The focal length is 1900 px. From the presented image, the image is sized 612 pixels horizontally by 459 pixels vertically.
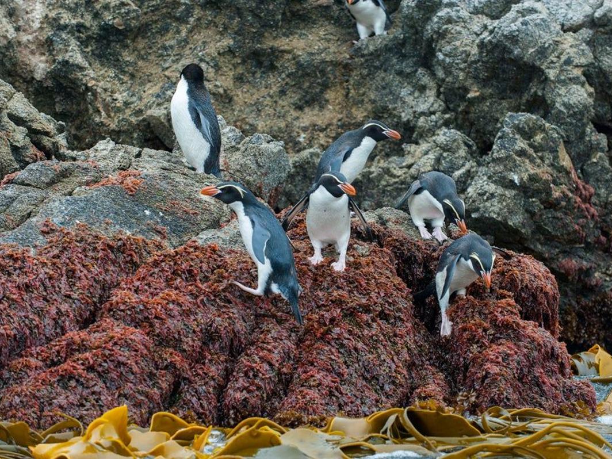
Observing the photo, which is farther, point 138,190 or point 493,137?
point 493,137

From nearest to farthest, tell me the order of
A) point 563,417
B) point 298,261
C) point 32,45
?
point 563,417, point 298,261, point 32,45

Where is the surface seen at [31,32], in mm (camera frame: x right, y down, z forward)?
(-3212, -2304, 22182)

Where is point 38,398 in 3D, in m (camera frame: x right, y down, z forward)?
(-1.59, 1.00, 11.23)

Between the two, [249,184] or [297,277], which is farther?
[249,184]

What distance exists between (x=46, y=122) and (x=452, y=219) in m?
4.37

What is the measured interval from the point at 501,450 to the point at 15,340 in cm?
380

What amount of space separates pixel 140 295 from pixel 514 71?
9025mm

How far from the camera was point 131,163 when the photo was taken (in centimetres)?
1661

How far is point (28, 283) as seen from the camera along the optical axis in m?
12.6

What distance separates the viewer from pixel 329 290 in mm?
13899

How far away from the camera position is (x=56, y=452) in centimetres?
906

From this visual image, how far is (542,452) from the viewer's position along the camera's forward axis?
31.9 feet

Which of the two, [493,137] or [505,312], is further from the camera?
[493,137]

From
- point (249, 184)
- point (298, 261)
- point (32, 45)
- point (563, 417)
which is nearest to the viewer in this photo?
point (563, 417)

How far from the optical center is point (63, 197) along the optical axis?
14.5 metres

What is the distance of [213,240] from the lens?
47.9 feet

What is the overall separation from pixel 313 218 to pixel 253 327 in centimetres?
172

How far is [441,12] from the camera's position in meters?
21.6

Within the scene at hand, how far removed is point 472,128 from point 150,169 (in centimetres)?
623

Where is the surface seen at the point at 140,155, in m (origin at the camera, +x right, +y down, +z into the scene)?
(-1.52, -0.68, 17.39)

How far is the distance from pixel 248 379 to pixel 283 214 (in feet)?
14.5

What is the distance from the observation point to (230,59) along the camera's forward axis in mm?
23293
